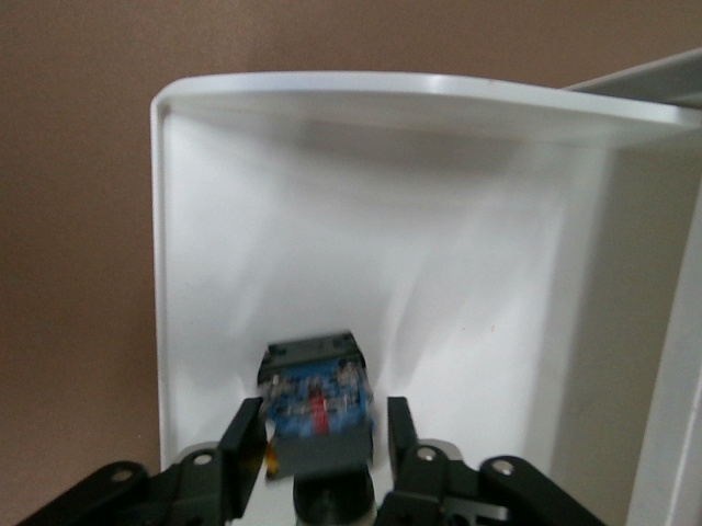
> Which is closer to where the photo was taken from, the button at (319,399) or the white drawer floor at (438,274)?
a) the button
b) the white drawer floor
a)
> Which is closer to where the photo was taken from, pixel (138,175) or pixel (181,393)?
a) pixel (181,393)
b) pixel (138,175)
a)
> Which is closer to where the photo was taken from, pixel (315,100) or pixel (235,22)?
a) pixel (235,22)
b) pixel (315,100)
b)
> Which is closer to where the photo was taken from, pixel (284,380) or pixel (542,496)?
a) pixel (542,496)
b) pixel (284,380)
a)
